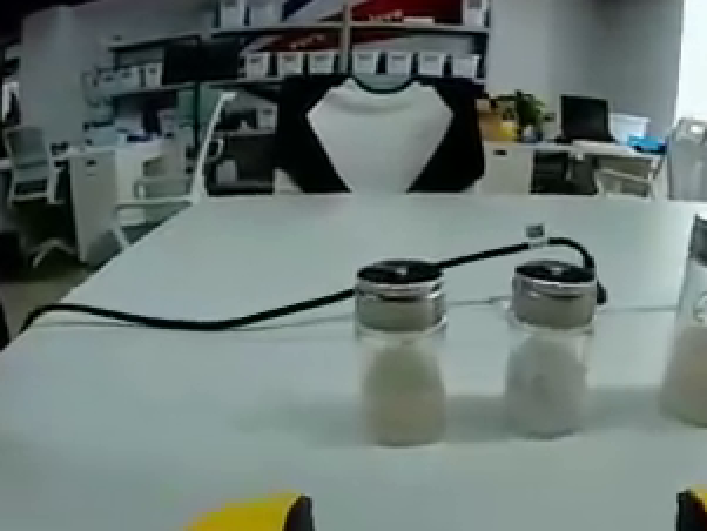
the white table at (x=485, y=499) range from camera (inches) = 8.0
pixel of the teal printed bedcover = No teal printed bedcover in this image
measured distance point (x=320, y=363) to point (x=172, y=370) (inches) = 4.3
white desk pixel = (x=85, y=428)
